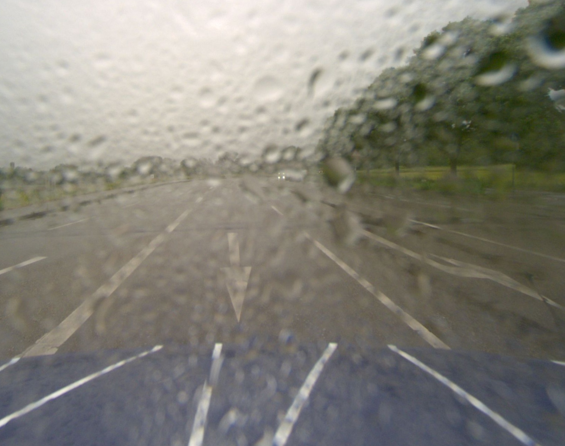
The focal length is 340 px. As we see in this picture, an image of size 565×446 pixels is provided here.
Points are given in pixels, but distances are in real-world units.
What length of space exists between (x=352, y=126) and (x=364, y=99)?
10.5ft

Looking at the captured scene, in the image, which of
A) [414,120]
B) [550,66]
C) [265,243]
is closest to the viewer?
[265,243]

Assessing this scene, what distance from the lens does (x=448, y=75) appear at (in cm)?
2421

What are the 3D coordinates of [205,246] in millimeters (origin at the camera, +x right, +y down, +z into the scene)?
(-1780, 512, 7511)

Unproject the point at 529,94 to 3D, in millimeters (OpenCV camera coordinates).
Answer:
(11570, -6335, 18141)

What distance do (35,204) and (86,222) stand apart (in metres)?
7.58

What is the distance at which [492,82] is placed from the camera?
1900 centimetres

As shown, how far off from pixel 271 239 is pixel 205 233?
181cm

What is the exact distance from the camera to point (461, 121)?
2628 cm

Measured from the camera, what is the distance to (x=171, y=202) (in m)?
17.4

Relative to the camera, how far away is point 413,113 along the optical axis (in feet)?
86.1

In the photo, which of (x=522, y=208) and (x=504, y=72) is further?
(x=504, y=72)

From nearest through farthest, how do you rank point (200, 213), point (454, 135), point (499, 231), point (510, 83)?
point (499, 231) → point (200, 213) → point (510, 83) → point (454, 135)

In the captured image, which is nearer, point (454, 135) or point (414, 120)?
point (454, 135)

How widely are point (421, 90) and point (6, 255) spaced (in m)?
26.4

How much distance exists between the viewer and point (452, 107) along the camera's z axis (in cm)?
2454

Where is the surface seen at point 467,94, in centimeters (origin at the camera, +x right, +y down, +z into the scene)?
(995, -723, 2025)

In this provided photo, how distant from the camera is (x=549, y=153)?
59.5 metres

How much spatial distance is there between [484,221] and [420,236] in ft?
12.2

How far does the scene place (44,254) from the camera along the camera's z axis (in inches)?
265

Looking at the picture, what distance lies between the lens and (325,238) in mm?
8289

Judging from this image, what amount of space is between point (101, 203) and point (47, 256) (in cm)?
1454
